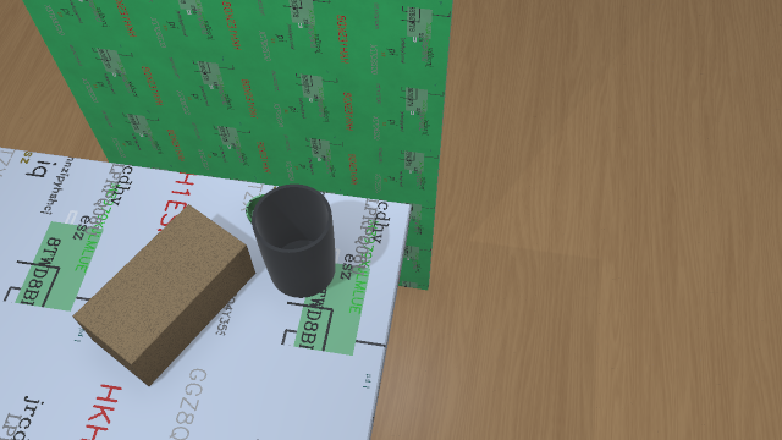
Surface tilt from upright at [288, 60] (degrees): 0
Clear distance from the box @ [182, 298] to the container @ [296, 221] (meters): 0.014
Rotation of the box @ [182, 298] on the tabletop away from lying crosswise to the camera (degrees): 53
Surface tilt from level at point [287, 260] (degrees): 89
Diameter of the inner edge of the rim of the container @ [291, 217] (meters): 0.080
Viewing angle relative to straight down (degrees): 31
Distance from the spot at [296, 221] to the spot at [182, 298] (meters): 0.165
